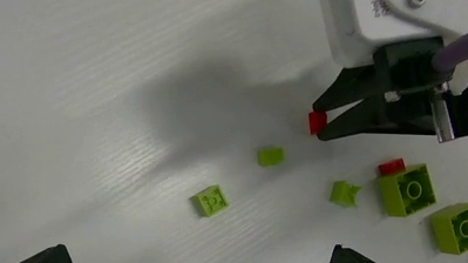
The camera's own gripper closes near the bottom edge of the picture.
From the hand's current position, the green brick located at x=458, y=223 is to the right.
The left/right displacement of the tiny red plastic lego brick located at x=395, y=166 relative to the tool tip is 14.3 centimetres right.
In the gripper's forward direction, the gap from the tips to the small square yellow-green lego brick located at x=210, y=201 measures 10.9 centimetres.
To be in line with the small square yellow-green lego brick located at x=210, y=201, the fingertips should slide 0.2 centimetres right.
